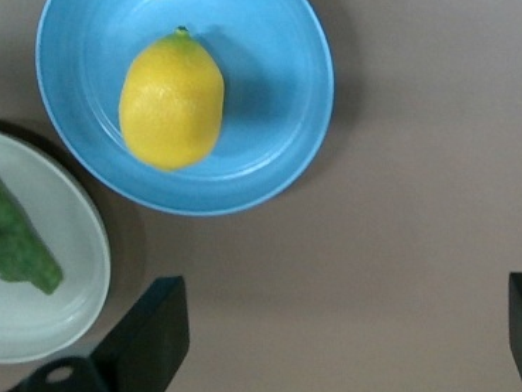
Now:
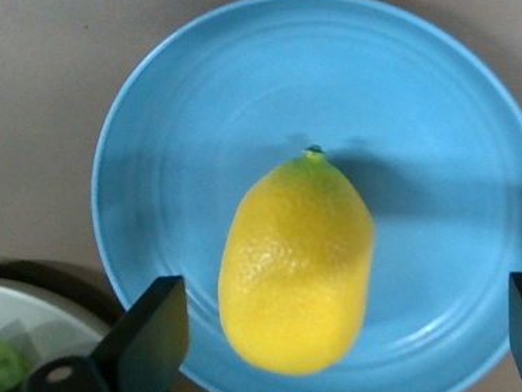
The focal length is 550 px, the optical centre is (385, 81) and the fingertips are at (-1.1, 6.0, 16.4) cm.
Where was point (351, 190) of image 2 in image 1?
[205, 54]
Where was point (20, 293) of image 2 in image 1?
out of view
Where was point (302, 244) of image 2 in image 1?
[167, 80]
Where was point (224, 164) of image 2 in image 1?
[128, 45]
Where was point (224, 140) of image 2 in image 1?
[126, 28]
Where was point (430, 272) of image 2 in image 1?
[260, 129]
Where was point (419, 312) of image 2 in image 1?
[250, 152]
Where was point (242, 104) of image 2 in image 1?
[138, 2]
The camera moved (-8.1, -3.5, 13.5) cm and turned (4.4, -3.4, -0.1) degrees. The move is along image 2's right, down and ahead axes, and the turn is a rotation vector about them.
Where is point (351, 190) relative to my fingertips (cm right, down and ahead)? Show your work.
Match in image 1: (205, 54)
Lens distortion: small
With the camera's turn undone = (205, 54) rotated by (-4.4, 3.4, 0.1) degrees = (241, 96)
Shift in x = 241 - 351 = -110 px
Pixels from centre = 241 - 385 = -144 px
Depth = (focal length · move right - pixels from centre · move ahead) / shift = (550 · (-8.1) - (-144) · 13.5) / (-110) = (-4455 - (-1944)) / (-110) = -2511 / (-110) = 22.8 cm
Right of the camera = (x - centre x) · depth / focal length = (351 - 385) · 22.8 / 550 = -1.4 cm
Down from the camera = (y - centre y) · depth / focal length = (190 - 81) · 22.8 / 550 = 4.5 cm
Offset = (right, down, depth) - fingertips = (-1.4, 4.5, 22.8) - (-1.1, 6.0, 16.4) = (-0.3, -1.5, 6.4) cm
Would closing now pinch that exact spot? no
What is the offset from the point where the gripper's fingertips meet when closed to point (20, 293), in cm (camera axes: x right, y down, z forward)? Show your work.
Match in image 1: out of view, so can't triangulate
Depth by eye ≈ 25.2 cm
Right of the camera ≈ -17.0 cm
Down from the camera ≈ 9.9 cm
Offset = (right, down, depth) - fingertips = (-17.0, 9.9, 25.2) - (-1.1, 6.0, 16.4) = (-15.9, 3.9, 8.8) cm
Would closing now pinch that exact spot? no
